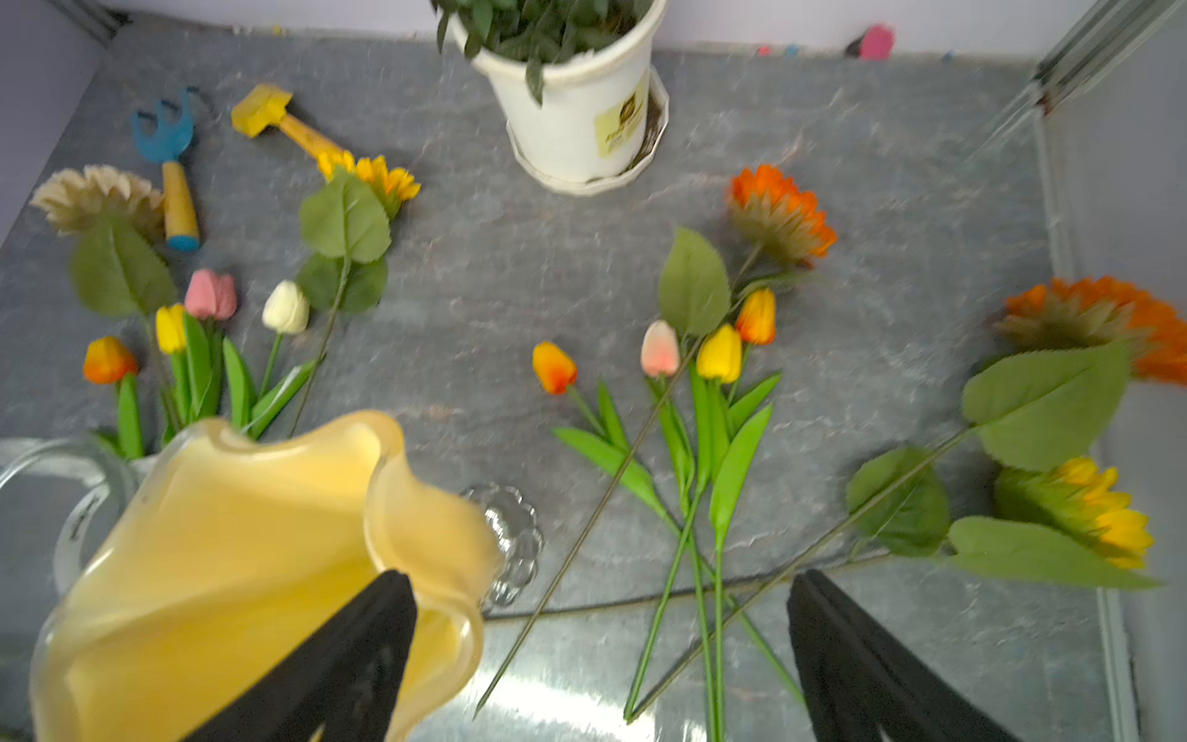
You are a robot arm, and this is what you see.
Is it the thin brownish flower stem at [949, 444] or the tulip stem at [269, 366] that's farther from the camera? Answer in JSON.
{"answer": "tulip stem"}

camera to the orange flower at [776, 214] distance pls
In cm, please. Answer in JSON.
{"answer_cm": 33.3}

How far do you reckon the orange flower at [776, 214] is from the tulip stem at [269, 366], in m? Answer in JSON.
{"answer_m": 0.485}

